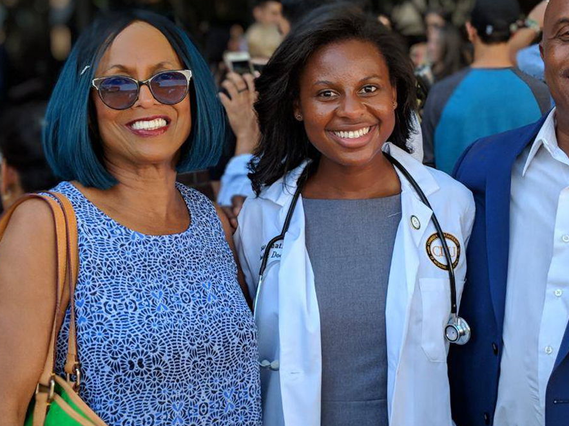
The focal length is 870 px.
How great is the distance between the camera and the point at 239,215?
2.69 meters

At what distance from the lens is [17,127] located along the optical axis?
3.58 m

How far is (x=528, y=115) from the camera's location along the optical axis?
13.4 feet

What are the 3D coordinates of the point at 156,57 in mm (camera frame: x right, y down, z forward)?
(-317, -387, 2226)

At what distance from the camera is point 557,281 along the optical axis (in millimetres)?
2116

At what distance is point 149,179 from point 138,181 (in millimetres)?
32

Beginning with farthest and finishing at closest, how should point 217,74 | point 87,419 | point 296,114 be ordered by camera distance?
point 217,74 > point 296,114 > point 87,419

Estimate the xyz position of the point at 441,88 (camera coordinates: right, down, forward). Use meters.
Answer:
(0.82, -0.65, 4.53)

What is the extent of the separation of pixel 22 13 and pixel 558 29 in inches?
435

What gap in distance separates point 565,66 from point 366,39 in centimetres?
64

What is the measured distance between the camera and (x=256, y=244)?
2579 millimetres

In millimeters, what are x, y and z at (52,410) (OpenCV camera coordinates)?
(-500, 427, 1898)

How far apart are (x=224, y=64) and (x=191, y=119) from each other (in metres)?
2.94

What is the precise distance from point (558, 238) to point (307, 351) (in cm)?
73

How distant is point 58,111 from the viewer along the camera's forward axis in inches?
85.9

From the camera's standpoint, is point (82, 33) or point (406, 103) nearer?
point (82, 33)

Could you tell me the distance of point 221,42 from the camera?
11.2 meters

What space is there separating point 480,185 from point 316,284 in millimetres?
566

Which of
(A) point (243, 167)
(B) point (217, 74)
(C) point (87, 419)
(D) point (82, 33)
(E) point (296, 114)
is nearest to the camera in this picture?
(C) point (87, 419)

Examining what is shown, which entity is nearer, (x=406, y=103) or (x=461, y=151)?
(x=406, y=103)

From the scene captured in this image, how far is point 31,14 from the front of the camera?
12280 millimetres

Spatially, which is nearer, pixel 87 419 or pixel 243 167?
pixel 87 419

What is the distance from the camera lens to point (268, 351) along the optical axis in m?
2.44
